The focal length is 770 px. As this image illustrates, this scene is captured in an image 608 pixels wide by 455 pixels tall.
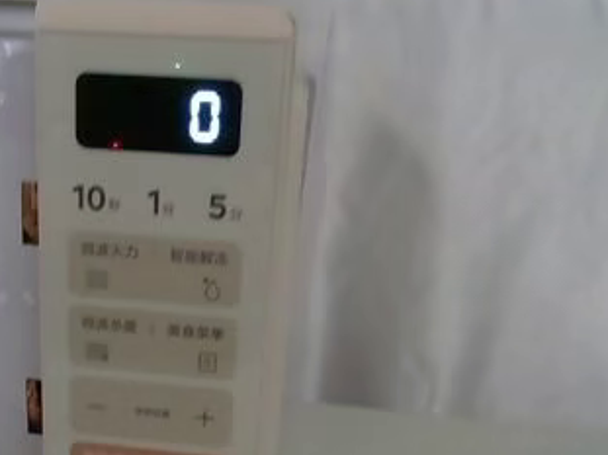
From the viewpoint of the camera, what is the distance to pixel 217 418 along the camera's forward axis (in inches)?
10.23

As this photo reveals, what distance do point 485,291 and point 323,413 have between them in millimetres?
166

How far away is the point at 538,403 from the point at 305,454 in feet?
0.782

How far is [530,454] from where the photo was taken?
49.2cm

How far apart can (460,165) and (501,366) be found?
16.1 centimetres

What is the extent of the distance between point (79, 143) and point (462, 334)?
1.414 feet

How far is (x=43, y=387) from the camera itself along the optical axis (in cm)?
25.7

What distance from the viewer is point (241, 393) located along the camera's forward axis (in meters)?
0.258

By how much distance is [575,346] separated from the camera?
0.608 meters

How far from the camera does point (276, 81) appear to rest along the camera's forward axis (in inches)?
9.21

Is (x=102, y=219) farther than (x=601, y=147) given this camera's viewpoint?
No

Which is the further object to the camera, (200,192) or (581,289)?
(581,289)

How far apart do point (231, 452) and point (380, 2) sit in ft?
1.264

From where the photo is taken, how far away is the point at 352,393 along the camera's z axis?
24.54 inches

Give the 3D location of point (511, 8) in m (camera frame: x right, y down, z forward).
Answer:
(0.138, -0.147, 0.558)

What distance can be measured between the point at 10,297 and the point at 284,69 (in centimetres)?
11.8

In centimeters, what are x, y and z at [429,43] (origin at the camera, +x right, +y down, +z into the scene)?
(8.5, -12.7, 56.4)

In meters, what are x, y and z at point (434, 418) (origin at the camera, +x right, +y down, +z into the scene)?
(0.087, 0.130, 0.526)

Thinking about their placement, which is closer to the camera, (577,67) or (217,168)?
(217,168)

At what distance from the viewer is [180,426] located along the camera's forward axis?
26.0 cm

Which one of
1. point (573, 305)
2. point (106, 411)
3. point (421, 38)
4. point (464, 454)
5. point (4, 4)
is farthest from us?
point (573, 305)

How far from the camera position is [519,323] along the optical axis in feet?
1.986

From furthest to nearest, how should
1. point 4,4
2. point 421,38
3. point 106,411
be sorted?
point 421,38 > point 106,411 > point 4,4
